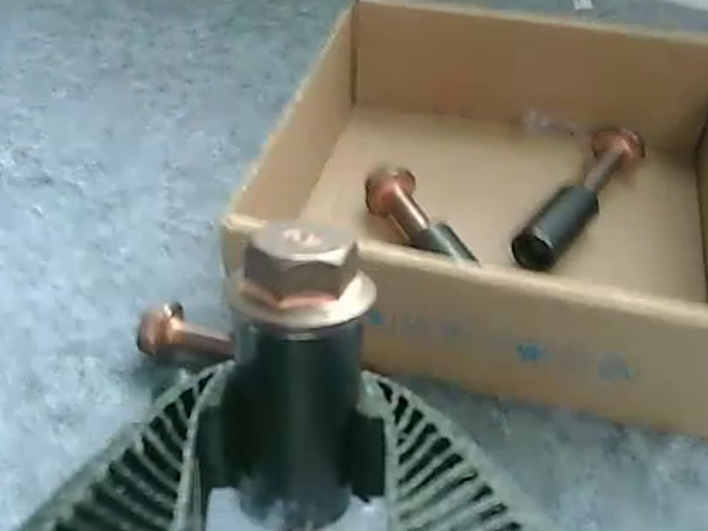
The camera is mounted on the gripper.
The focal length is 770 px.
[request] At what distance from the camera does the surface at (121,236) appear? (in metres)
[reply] 0.290
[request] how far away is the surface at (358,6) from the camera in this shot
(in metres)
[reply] 0.319
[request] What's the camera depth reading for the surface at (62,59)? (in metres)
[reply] 0.382
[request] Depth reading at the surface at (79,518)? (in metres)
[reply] 0.089
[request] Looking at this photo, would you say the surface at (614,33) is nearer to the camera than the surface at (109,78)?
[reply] Yes
